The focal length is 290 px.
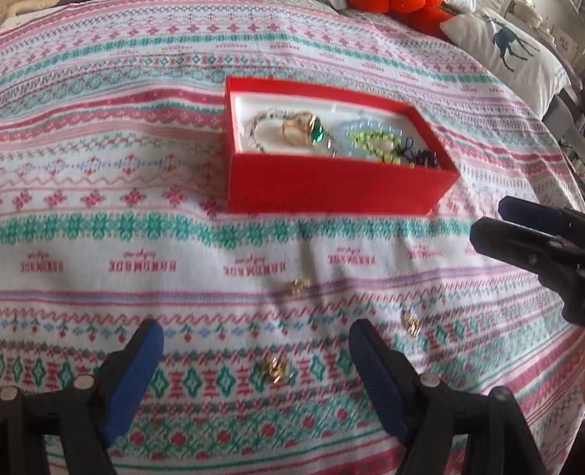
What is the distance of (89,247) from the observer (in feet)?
0.443

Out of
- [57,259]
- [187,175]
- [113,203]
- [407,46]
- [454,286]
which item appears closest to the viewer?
[57,259]

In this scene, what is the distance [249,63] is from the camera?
267mm

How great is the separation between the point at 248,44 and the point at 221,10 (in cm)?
9.6

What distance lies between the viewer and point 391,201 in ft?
0.692

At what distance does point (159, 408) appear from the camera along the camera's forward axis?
11.3 cm

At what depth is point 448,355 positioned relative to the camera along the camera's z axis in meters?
0.170

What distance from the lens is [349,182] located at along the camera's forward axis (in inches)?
7.17

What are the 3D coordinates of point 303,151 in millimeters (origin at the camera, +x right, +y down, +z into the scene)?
(9, -58, 188)

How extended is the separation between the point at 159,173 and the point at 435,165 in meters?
0.207

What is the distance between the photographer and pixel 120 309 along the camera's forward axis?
0.132 metres

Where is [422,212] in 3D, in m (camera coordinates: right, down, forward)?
(0.115, -0.023, 0.234)

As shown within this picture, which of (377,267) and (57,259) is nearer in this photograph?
(57,259)

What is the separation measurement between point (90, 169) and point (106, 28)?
298mm

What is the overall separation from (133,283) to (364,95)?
0.228 meters

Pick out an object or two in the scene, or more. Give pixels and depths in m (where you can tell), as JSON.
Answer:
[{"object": "patterned bedspread", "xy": [57, 180], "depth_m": 0.146}, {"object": "deer", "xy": [505, 37]}]

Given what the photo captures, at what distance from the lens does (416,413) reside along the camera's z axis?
6.4 cm

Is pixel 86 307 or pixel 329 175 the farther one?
pixel 329 175
